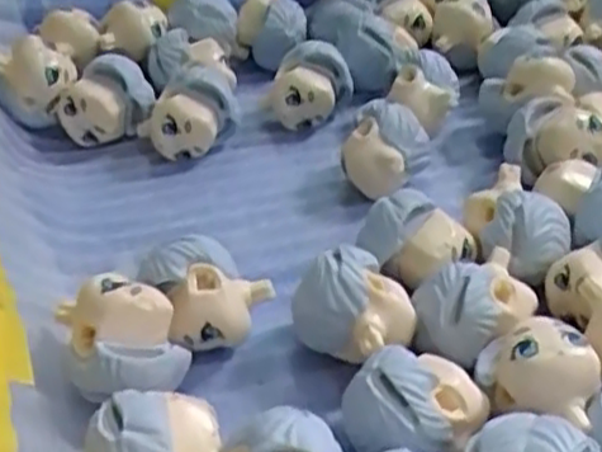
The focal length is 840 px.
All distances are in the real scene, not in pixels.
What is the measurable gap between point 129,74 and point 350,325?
114 millimetres

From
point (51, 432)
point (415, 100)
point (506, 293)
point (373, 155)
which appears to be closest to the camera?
point (51, 432)

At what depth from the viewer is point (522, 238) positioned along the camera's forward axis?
19.6cm

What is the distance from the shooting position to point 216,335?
18.3 cm

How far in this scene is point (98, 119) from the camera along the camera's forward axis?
9.84 inches

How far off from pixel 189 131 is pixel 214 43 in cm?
4.4

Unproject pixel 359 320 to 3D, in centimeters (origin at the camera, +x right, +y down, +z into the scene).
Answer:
(1.2, 2.0, 17.7)

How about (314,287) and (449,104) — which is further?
(449,104)

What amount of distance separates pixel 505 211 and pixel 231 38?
0.422 ft

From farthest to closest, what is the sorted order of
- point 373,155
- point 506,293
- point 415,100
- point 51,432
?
point 415,100, point 373,155, point 506,293, point 51,432

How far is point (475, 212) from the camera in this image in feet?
0.69

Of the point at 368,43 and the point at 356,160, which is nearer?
the point at 356,160

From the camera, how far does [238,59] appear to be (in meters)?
0.29

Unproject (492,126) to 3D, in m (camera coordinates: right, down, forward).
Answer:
(0.059, -0.031, 0.260)

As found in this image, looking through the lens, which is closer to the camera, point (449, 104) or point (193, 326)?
point (193, 326)

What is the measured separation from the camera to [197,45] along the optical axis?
269 mm

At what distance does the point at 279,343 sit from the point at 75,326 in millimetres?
48

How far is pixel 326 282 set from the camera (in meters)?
0.18

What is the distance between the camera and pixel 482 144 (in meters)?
0.26

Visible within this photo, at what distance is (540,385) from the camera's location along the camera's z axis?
159 mm

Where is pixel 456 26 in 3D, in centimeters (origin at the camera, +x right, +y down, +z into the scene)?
(5.3, -6.8, 28.5)

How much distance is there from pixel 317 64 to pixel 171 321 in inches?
4.48

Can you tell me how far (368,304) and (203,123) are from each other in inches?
3.50
